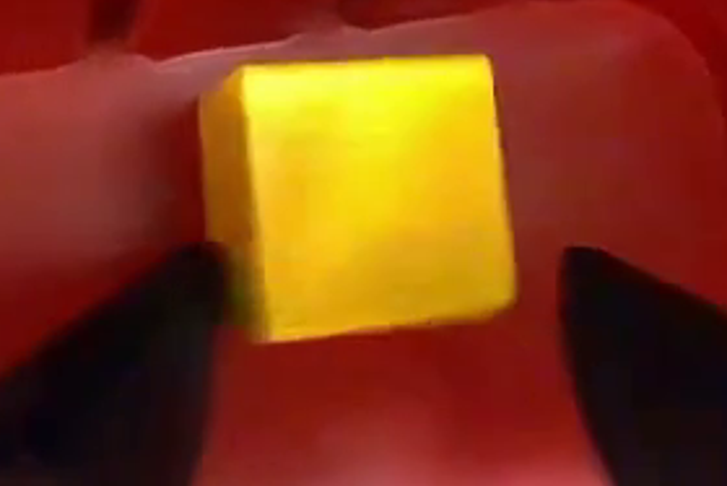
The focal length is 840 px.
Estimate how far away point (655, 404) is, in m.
0.083
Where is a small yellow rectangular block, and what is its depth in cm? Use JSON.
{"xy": [349, 144], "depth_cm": 10.4}
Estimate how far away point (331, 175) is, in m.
0.103
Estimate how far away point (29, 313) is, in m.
0.112
